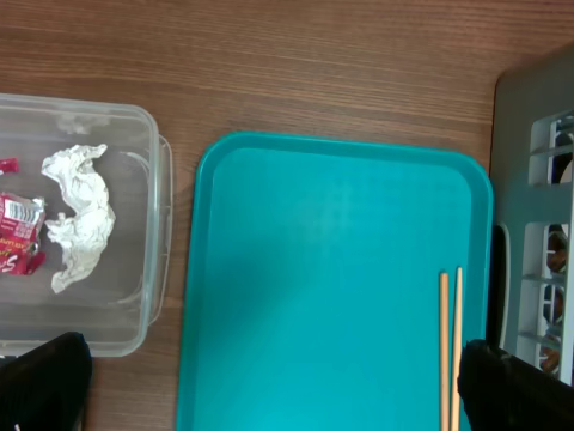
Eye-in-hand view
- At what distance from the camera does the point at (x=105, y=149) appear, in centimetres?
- I'd estimate 34.1 cm.
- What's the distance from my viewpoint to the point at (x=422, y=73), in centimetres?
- Close to 41.9 cm.
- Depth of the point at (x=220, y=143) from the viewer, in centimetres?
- That's 37.9 cm.
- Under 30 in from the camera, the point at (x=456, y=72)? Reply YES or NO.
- YES
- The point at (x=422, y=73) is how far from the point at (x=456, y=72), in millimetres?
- Approximately 38 mm.
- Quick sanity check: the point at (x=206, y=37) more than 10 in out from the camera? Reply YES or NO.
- YES
